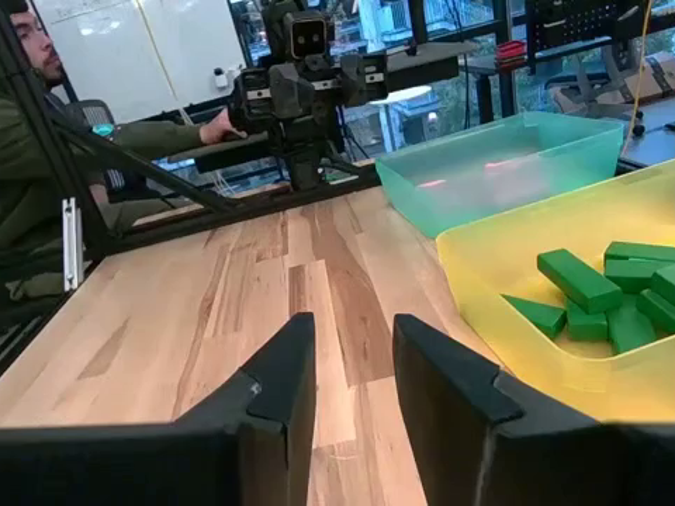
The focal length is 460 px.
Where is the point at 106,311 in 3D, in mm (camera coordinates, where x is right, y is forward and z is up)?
(-288, 558, -73)

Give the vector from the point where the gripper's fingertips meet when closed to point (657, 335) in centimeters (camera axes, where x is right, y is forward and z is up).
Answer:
(20.0, 19.1, -3.4)

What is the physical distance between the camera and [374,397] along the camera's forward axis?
325 millimetres

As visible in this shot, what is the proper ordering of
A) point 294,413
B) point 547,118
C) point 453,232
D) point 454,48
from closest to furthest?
point 294,413, point 453,232, point 547,118, point 454,48

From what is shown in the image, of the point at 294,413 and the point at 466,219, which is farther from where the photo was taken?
the point at 466,219

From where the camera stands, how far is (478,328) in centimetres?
35.4

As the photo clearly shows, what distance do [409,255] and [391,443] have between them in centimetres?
25.6

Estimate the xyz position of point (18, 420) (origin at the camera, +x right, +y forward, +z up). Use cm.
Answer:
(-28.0, 38.9, -14.8)

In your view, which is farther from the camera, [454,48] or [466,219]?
[454,48]

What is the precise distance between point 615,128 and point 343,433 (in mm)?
464

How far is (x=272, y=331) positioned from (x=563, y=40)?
2280 millimetres

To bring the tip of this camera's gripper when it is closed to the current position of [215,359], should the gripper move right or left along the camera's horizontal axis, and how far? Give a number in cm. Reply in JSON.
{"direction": "left", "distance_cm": 11.7}

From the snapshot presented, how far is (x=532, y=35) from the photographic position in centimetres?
209.6

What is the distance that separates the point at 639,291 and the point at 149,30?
3343 millimetres

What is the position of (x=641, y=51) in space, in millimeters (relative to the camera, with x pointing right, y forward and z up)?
(2001, 3053, 1328)

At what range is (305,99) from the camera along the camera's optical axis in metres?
0.502

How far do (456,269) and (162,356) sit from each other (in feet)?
0.938

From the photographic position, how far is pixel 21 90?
0.634 m

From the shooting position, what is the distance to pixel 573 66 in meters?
3.242

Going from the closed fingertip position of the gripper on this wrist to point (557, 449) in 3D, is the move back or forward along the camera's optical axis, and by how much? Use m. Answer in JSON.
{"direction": "back", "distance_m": 0.060}

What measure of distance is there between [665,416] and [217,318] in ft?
1.244

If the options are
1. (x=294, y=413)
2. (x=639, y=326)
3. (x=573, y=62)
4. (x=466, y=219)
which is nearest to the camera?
(x=294, y=413)

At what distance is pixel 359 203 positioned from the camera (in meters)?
0.696

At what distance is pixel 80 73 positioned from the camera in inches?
119.42

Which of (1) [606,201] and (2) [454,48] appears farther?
(2) [454,48]

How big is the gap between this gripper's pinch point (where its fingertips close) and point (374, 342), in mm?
279

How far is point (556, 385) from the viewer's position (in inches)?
9.82
